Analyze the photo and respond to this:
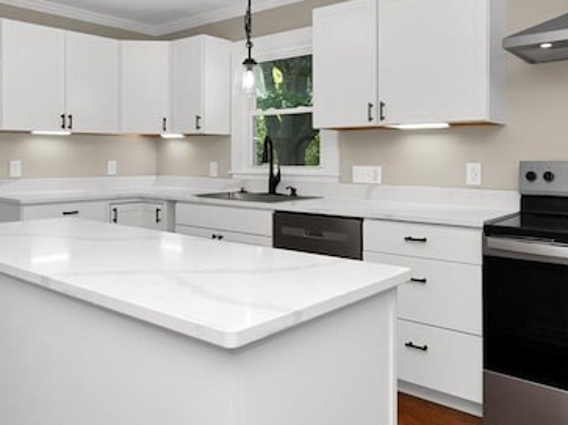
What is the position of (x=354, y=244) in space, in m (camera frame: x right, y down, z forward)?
(0.37, 0.17, 2.99)

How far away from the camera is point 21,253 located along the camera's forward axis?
1615 millimetres

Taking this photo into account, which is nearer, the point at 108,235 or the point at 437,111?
the point at 108,235

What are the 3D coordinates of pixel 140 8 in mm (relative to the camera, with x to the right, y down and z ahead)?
(-1169, -1658, 4345)

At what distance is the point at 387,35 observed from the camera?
120 inches

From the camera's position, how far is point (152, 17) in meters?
4.65

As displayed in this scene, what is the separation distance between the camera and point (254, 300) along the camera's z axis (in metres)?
1.14

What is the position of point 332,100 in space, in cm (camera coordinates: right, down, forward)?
(29, -68, 334)

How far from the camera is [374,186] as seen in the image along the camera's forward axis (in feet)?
11.8

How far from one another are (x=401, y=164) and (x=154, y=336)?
8.41 feet

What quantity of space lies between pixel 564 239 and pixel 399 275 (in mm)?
1190

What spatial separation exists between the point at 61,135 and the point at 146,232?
2.80 meters

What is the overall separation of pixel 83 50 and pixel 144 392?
356 centimetres

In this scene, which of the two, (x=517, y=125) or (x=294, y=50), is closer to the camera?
(x=517, y=125)

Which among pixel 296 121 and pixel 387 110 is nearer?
pixel 387 110

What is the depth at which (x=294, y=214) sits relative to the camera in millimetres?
3224

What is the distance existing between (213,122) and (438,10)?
2014mm

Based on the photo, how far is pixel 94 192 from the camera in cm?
436

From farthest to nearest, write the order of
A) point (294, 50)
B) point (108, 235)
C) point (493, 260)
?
point (294, 50) → point (493, 260) → point (108, 235)

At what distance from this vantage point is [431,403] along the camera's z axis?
113 inches

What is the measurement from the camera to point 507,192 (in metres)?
3.04

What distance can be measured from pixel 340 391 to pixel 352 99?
2223 millimetres

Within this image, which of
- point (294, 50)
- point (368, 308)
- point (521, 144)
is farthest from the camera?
point (294, 50)
